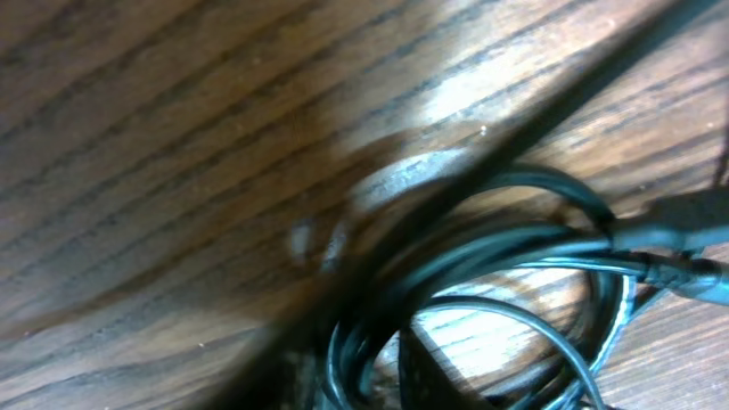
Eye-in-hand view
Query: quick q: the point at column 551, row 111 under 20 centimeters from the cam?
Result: yes
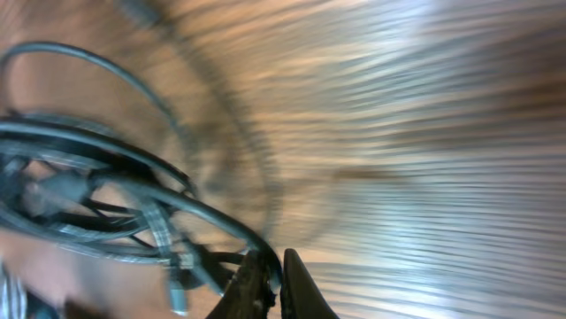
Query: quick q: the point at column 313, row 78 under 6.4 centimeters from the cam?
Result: no
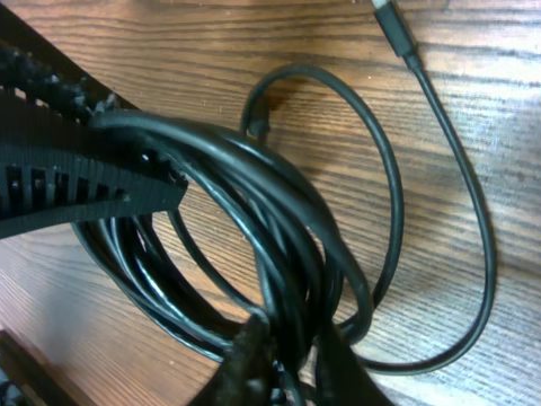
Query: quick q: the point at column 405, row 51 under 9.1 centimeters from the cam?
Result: no
